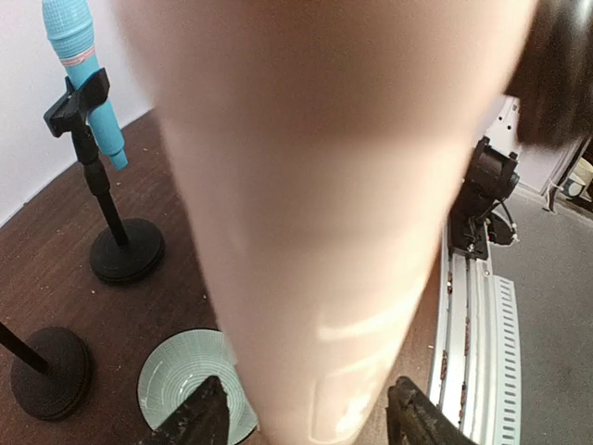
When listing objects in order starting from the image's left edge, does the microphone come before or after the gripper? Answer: before
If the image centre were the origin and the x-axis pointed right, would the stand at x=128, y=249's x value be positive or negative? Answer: negative
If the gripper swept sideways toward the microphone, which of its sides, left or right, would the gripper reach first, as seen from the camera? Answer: right
